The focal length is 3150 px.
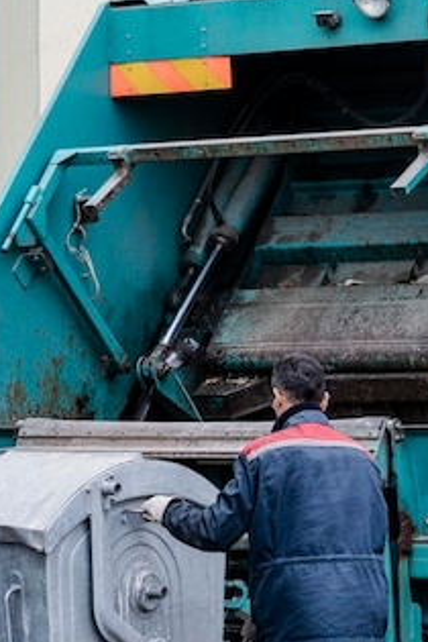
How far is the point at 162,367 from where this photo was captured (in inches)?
404

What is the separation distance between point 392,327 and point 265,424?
688mm

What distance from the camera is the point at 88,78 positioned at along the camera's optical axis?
1039 centimetres

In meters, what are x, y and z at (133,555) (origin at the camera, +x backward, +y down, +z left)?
(-8.18, 0.61, 0.21)

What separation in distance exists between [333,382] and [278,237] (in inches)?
36.9

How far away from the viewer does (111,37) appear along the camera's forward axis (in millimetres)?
10489

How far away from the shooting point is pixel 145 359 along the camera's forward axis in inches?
407

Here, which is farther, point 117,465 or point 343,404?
point 343,404

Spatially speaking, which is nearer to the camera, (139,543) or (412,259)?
(139,543)

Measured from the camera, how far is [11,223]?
32.9 feet

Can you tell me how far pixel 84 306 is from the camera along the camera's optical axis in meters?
10.2

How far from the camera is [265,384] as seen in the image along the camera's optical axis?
33.1 feet

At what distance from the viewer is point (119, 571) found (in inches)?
319

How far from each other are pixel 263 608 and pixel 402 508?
105cm

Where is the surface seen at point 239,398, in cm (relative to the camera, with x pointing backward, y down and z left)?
(-1013, 25, -8)

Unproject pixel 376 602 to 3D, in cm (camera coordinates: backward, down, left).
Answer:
(-802, 72, -41)

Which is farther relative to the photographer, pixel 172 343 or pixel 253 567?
pixel 172 343

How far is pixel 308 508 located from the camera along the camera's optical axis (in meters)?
7.99

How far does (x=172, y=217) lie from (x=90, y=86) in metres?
0.53

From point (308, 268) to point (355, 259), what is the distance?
0.67 feet

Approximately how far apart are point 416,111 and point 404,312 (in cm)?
98
